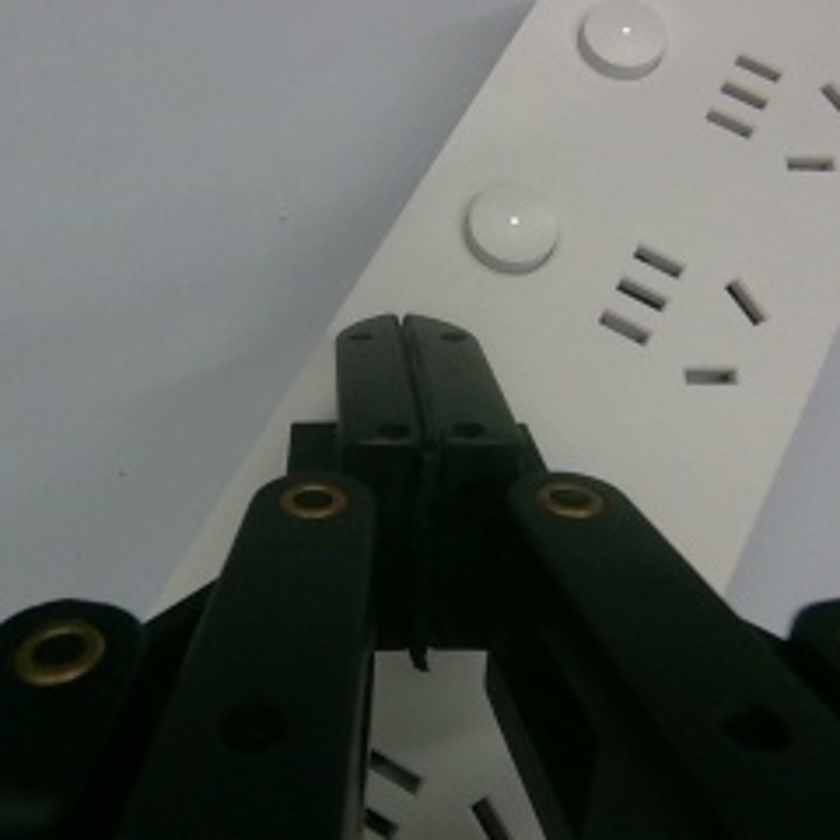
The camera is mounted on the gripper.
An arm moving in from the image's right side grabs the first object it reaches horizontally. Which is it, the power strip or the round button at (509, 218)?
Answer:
the power strip
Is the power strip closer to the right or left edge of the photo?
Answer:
right
